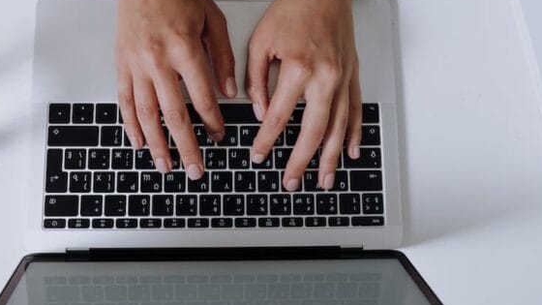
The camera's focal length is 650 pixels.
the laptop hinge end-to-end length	9 inches.
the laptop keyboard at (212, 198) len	11 inches.
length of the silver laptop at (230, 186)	12 inches.
